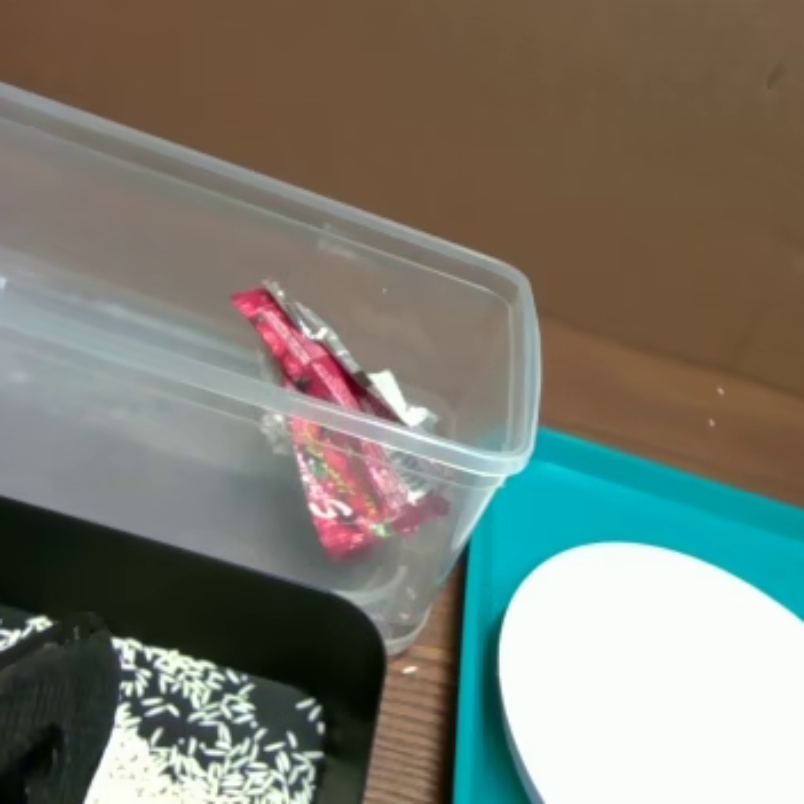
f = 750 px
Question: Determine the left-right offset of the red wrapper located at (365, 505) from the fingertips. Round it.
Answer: The horizontal offset in the image from the tool tip to the red wrapper located at (365, 505) is 4 cm left.

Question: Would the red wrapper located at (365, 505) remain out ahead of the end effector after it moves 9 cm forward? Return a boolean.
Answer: true

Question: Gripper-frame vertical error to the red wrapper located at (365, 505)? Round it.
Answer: The TCP, moving up or down in the gripper's own frame to center on the red wrapper located at (365, 505), needs to go 7 cm down.

